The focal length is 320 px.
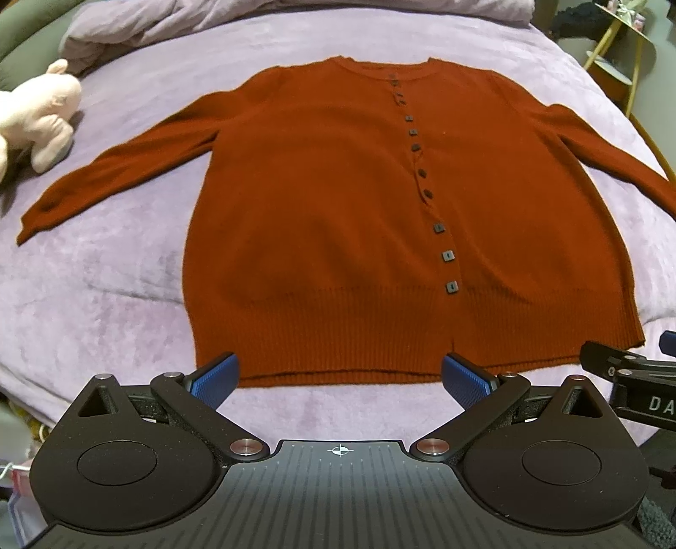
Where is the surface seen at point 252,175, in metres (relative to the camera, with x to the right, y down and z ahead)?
(-0.095, -0.115, 0.323)

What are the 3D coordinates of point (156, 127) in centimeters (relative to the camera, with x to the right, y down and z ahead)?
(-28.6, -23.9, 39.2)

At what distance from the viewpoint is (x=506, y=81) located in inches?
16.28

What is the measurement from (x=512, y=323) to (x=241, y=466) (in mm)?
259

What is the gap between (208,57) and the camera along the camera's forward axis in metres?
0.53

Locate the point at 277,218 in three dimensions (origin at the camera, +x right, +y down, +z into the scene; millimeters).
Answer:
(-59, -59, 293)

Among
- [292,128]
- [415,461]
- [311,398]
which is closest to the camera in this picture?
[415,461]

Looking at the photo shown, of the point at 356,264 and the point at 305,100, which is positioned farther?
the point at 305,100

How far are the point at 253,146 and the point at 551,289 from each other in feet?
1.18

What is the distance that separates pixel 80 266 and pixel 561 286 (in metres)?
0.53

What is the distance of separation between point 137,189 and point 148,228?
0.277 feet

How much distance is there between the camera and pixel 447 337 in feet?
0.81

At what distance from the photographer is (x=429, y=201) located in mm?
296

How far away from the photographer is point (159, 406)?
8.0cm

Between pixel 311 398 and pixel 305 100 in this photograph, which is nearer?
pixel 311 398

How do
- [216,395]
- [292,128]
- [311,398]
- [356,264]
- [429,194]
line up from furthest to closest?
[292,128], [429,194], [356,264], [311,398], [216,395]

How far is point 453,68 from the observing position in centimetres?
44.2

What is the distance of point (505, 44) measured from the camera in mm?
542

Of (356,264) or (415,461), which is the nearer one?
(415,461)

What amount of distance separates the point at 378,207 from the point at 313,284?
0.10 m

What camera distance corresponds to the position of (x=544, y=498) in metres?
0.04

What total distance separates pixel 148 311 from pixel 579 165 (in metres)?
0.54

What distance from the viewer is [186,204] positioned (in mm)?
325
